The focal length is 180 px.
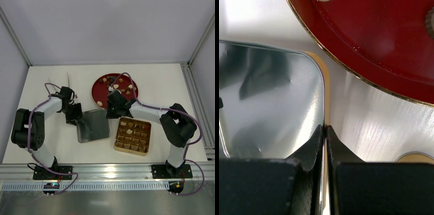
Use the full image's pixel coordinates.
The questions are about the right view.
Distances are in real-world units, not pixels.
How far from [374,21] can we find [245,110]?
6.25 inches

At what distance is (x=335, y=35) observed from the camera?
15.1 centimetres

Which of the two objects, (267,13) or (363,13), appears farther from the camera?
(267,13)

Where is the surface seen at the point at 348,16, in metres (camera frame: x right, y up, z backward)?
(0.018, 0.074, -0.144)

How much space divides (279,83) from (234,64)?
0.055 meters

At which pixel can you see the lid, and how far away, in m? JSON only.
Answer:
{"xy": [268, 94], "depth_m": 0.177}

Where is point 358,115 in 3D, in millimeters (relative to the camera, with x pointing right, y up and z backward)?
(31, -7, -172)

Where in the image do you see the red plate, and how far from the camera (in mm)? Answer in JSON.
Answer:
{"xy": [385, 49], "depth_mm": 142}

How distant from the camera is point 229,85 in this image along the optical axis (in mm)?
192

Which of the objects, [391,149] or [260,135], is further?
[260,135]

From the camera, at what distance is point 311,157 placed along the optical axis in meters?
0.080

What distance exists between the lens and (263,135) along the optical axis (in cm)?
20.5

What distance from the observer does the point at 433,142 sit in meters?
0.153

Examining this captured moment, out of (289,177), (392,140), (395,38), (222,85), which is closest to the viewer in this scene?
(289,177)

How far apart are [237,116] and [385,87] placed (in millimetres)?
167

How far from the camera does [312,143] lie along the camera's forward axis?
100 mm

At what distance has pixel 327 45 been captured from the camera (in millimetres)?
139

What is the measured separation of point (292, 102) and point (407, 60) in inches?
4.13

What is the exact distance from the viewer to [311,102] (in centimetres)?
15.8
